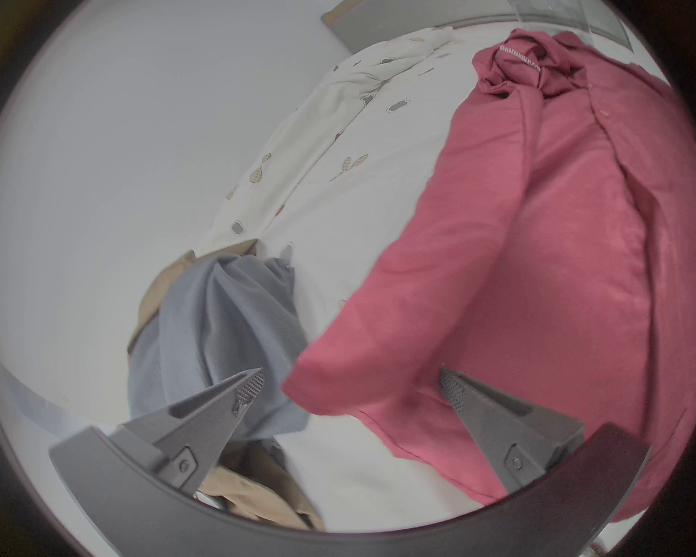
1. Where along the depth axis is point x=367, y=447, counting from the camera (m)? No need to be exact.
About 0.10 metres
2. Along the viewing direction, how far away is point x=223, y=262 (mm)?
About 180 millimetres
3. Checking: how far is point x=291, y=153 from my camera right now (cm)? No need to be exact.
About 37 centimetres
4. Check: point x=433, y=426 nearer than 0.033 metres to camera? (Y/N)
N
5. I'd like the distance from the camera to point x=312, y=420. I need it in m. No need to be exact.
About 0.14 metres
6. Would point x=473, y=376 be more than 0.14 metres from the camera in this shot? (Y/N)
N
